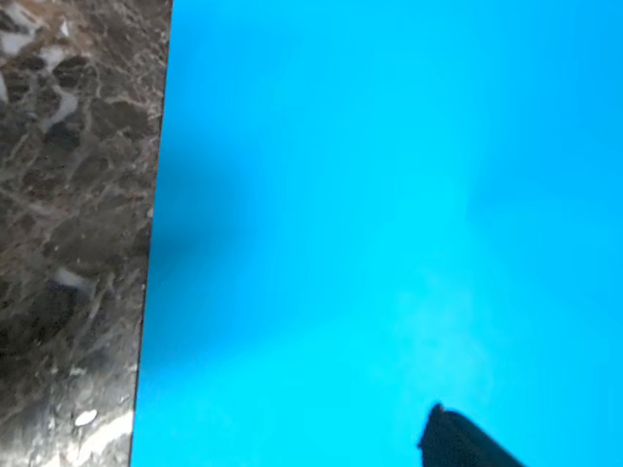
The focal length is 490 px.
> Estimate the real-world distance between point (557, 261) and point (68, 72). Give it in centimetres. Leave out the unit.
15.4
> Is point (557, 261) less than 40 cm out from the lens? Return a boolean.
true
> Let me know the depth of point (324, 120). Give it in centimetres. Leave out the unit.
14.7
